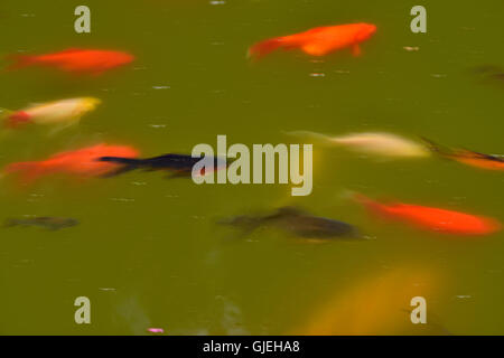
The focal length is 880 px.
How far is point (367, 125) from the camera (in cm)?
136.1
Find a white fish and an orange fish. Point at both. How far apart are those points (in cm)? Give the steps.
White fish: at (367, 143), depth ≈ 135.6 cm
Orange fish: at (434, 217), depth ≈ 132.7 cm
Difference across the image ≈ 14.8 cm
Depth difference = 135.6 - 132.7 = 2.9 cm
Distance = sqrt(difference across the image^2 + depth difference^2) = sqrt(14.8^2 + 2.9^2) = 15.1 cm
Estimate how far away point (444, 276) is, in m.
1.313
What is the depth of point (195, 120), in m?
1.370
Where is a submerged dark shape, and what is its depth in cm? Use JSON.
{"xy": [296, 224], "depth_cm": 133.5}
